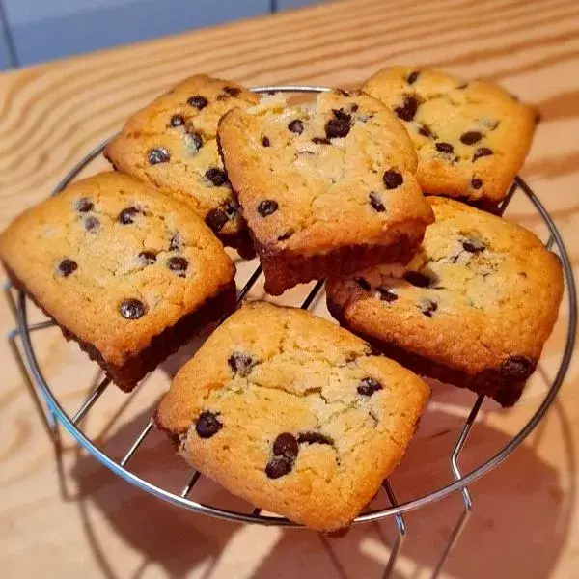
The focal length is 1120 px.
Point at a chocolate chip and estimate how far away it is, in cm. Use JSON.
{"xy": [517, 368], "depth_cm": 35.3}
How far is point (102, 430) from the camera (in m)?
0.416
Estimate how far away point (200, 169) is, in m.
0.388
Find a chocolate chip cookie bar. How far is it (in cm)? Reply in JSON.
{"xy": [293, 414], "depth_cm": 34.0}
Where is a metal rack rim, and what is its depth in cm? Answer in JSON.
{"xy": [283, 521], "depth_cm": 32.9}
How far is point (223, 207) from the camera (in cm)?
38.2
